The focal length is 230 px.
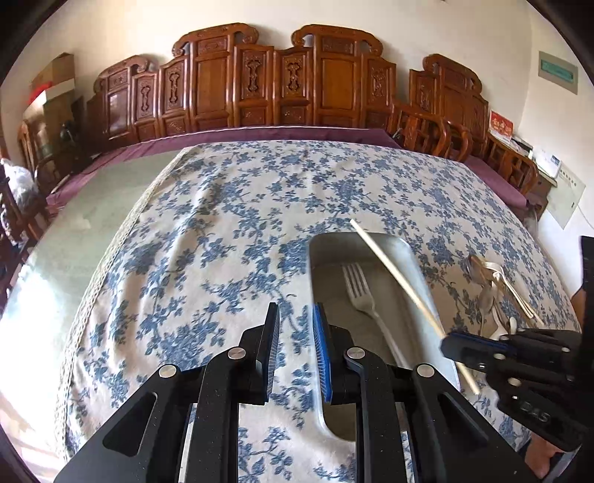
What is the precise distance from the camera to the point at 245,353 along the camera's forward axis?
0.077m

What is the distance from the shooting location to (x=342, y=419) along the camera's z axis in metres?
0.161

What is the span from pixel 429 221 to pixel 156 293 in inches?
18.02

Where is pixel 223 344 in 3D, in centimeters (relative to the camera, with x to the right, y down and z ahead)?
(-7.6, 9.5, 21.5)

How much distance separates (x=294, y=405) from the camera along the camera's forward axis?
6.85 inches

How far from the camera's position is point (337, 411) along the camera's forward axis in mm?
166

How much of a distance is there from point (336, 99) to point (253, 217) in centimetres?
109.4

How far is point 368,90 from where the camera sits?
1010mm

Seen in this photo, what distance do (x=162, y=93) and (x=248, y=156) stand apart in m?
1.084

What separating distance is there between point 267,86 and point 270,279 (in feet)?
3.917

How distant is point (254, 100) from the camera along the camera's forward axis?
1.042 meters

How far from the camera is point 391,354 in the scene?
0.689 feet

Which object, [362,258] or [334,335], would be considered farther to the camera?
[362,258]

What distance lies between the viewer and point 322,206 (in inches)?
14.90

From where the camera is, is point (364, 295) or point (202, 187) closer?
point (364, 295)

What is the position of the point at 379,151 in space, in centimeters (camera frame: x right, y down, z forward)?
(24.7, -30.0, 59.9)

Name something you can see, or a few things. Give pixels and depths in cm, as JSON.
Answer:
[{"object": "fork", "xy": [358, 294], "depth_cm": 25.6}, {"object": "tray", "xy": [400, 255], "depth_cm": 25.8}]

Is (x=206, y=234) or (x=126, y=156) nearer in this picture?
(x=206, y=234)
